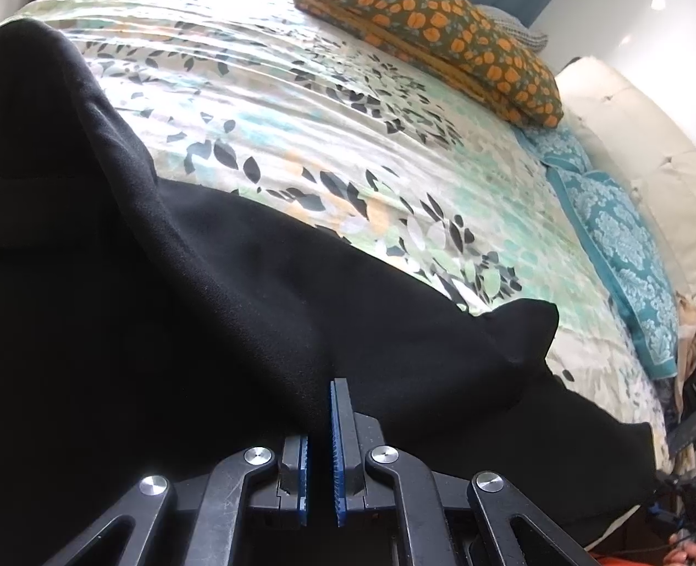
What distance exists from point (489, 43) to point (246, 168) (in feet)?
3.144

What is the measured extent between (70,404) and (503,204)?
61.8 cm

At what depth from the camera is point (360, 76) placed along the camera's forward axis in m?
0.586

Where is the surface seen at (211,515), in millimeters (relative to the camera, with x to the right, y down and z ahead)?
(-26, 45, 51)

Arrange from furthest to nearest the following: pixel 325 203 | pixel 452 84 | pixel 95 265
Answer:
pixel 452 84 → pixel 325 203 → pixel 95 265

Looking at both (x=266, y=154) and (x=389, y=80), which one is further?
(x=389, y=80)

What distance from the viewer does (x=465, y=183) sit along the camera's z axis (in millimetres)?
507

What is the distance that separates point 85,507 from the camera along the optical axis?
0.075 metres

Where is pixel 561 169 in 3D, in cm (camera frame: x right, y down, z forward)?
(68.7, -36.5, 88.6)

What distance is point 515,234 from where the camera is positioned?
49.7cm

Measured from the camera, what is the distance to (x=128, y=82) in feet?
0.887

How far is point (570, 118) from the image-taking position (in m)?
1.140

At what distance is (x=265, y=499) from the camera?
0.064 meters

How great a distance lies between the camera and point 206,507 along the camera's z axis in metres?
0.053

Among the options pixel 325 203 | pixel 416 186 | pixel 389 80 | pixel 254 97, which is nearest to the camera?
pixel 325 203

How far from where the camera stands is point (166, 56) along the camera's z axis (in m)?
0.321

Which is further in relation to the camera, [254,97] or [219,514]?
[254,97]

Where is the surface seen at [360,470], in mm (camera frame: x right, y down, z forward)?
(4, 45, 73)

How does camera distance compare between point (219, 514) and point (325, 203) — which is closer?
point (219, 514)

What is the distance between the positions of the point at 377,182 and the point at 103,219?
28.5 cm

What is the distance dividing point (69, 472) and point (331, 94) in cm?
51.8

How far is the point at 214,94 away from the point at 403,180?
0.243 metres

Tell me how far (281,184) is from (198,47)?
0.316m
